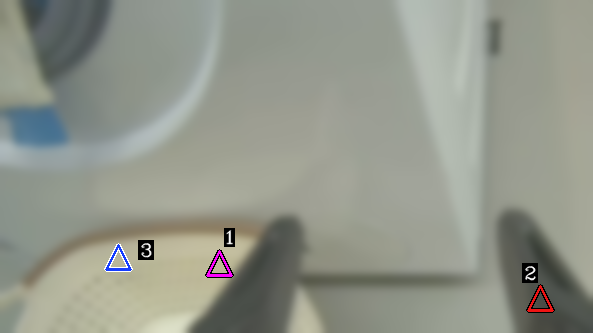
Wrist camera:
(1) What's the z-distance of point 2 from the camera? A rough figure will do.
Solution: approx. 74 millimeters
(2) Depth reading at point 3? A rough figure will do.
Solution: approx. 543 millimeters
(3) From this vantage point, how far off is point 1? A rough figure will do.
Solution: approx. 503 millimeters
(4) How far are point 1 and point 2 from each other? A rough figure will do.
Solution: approx. 449 millimeters
